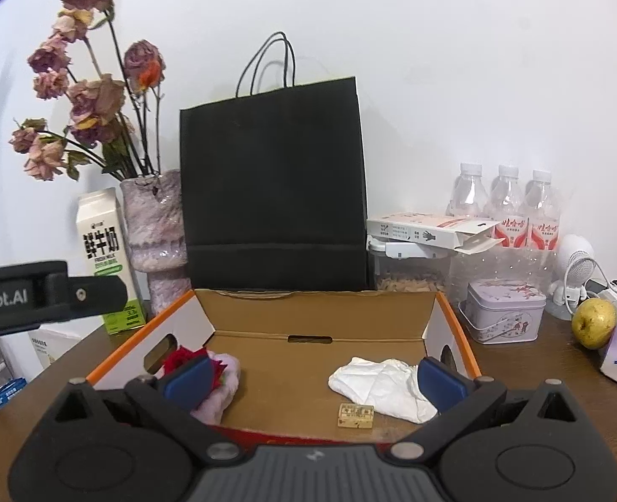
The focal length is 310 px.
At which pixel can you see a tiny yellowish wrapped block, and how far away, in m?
(356,415), 0.245 m

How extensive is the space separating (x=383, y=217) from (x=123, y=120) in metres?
0.403

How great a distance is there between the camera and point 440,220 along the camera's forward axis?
362 millimetres

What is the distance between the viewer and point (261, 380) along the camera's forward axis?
0.321m

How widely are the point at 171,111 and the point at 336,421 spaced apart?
1.792 feet

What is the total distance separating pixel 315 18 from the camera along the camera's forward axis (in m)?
0.401

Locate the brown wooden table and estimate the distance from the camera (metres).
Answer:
(539, 373), 0.268 metres

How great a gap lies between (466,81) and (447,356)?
39.3 cm

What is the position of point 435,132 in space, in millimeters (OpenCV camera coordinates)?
(185, -180, 417)

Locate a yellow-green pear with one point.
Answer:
(593, 323)

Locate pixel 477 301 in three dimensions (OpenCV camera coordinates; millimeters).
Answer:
(212, 59, 351)

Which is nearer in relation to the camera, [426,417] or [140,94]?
[426,417]

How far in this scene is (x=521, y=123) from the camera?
376 millimetres

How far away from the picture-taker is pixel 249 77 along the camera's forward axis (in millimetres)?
450

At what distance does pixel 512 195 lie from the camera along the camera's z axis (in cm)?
39.2

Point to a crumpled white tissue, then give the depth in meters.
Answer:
[383,386], 0.279 meters

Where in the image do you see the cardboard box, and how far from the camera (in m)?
(324, 314), 0.381 m

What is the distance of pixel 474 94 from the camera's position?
0.384 m

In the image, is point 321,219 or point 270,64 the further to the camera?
point 270,64

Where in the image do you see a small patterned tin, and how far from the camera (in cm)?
(506, 318), 32.9 cm

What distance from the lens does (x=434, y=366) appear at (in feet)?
0.356

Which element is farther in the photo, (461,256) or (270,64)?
(270,64)

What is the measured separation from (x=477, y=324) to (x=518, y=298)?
6.4cm
